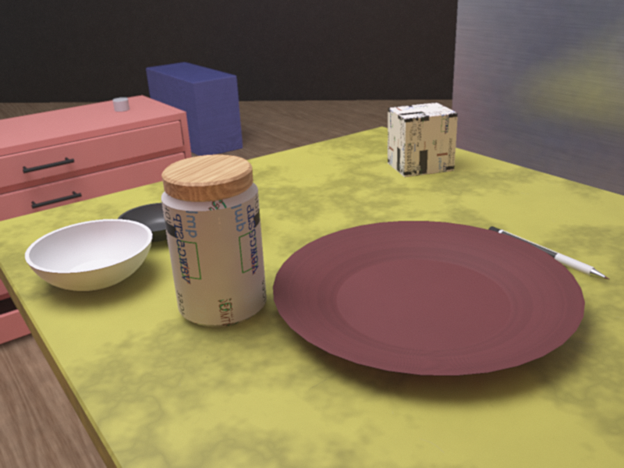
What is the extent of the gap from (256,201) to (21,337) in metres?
1.391

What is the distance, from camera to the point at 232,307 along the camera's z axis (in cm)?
48.3

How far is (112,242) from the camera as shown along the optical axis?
611mm

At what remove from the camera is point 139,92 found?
4.121 meters

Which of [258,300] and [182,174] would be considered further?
[258,300]

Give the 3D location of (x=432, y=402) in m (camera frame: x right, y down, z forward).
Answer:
(0.079, 0.110, 0.404)

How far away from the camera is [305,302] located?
0.499 metres

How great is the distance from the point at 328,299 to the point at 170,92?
108.24 inches

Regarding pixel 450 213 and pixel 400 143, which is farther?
pixel 400 143

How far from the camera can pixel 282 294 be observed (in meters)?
0.499

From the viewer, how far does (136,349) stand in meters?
0.471

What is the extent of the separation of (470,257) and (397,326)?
130 millimetres

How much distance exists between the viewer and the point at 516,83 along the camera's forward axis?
0.992 m

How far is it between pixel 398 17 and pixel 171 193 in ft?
11.597

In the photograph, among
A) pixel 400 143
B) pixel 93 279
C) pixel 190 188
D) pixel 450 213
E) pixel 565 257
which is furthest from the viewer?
pixel 400 143

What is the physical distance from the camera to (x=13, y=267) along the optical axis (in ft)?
1.980

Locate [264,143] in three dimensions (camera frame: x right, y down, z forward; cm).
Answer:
(-24.1, -46.4, 315.8)
